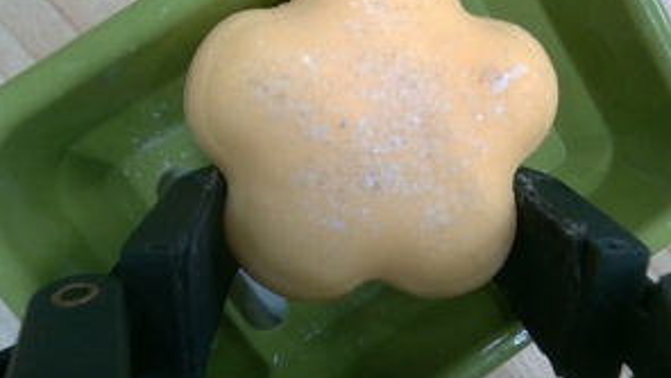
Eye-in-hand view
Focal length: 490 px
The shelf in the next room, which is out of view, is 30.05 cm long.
Q: Do you think the spot at pixel 298,333 or the spot at pixel 341,3 is closer to the camera?
A: the spot at pixel 341,3
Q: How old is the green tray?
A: Can't tell from a photo
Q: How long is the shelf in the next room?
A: The shelf in the next room is 30.05 cm long.
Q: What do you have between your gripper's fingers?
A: An orange flower-shaped object
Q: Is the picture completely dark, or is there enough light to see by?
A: Enough light to see by
